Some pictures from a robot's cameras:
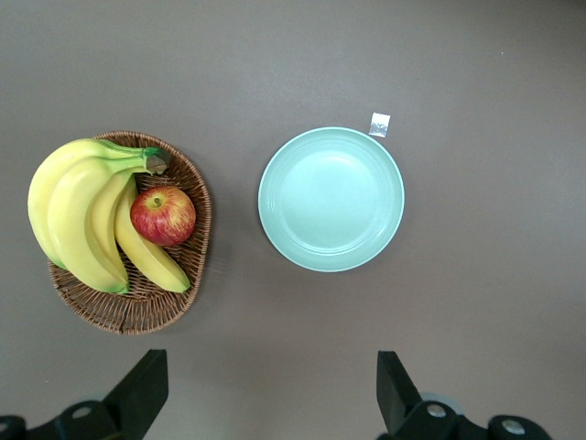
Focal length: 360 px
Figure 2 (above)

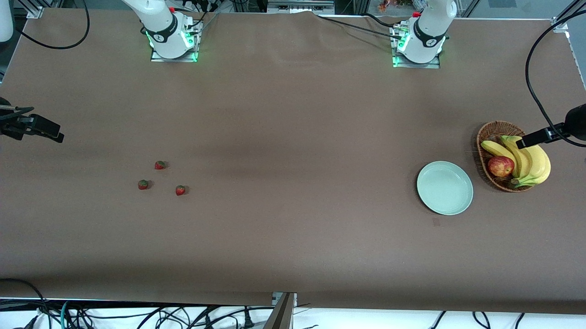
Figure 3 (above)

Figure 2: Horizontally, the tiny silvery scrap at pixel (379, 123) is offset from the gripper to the right.
